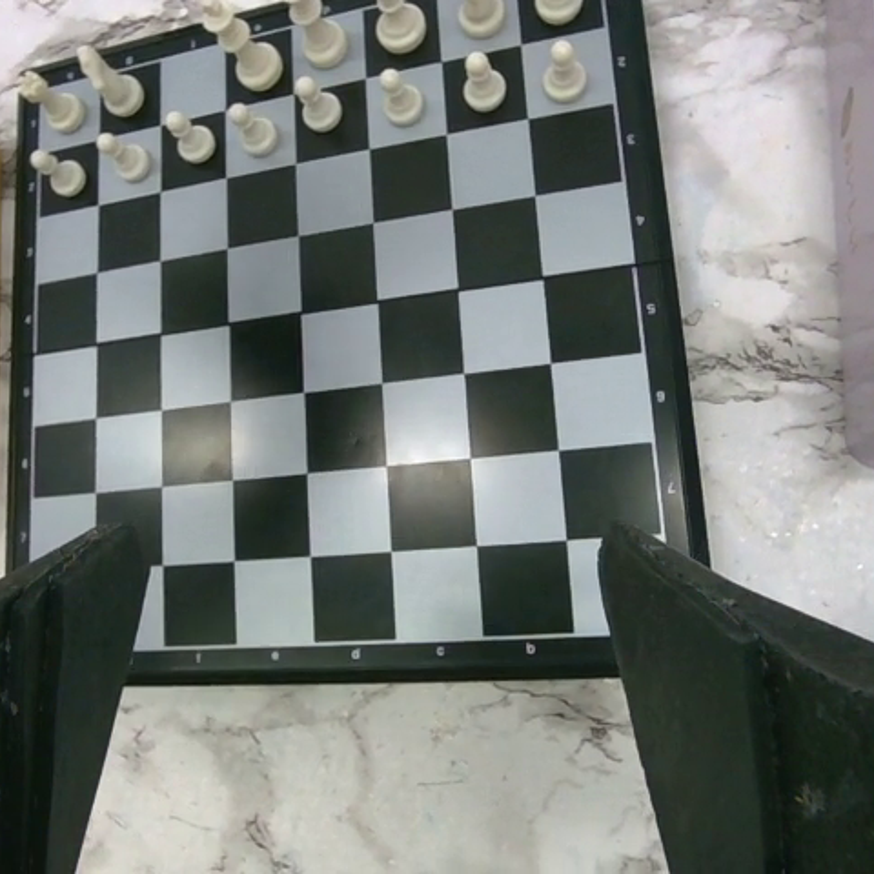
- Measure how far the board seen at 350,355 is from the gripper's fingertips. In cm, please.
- About 16.6 centimetres.
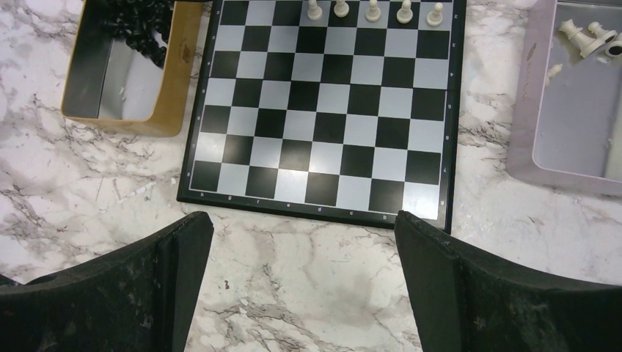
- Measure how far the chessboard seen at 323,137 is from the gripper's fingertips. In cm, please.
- About 18.8 centimetres.
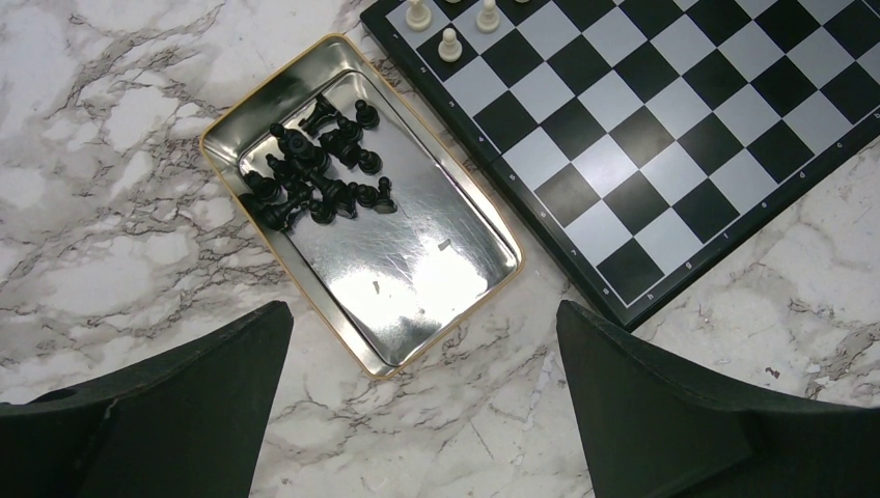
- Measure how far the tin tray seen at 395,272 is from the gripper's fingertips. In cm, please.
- About 16.2 centimetres.
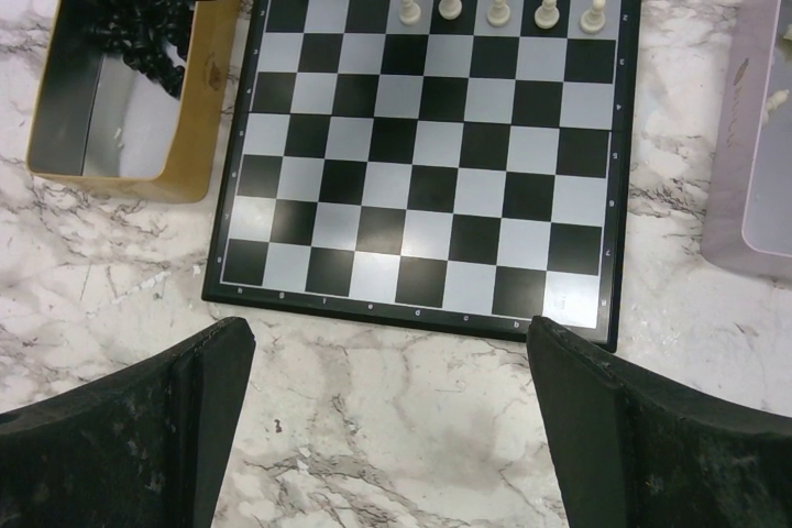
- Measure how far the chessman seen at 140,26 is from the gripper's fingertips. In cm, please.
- About 37.6 centimetres.
